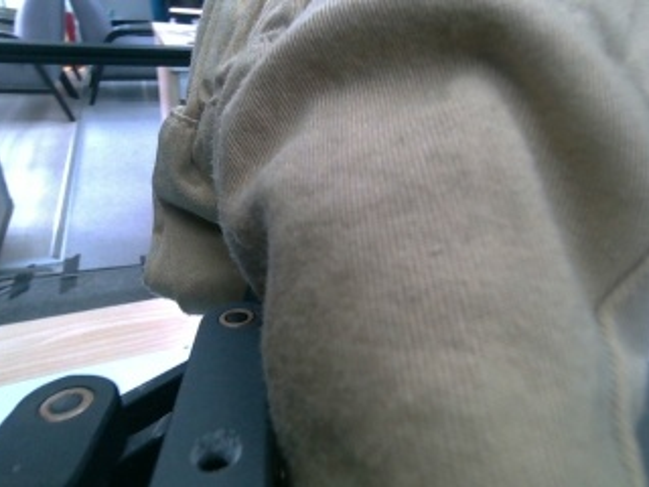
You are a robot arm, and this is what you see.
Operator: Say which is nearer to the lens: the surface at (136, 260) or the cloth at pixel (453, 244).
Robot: cloth at pixel (453, 244)
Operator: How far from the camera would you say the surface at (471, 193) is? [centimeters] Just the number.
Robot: 6
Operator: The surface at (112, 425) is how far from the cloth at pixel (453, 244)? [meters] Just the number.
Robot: 0.06
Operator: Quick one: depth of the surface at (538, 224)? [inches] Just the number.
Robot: 2
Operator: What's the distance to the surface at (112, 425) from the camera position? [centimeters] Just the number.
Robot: 7
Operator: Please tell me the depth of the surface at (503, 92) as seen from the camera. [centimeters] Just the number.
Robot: 6
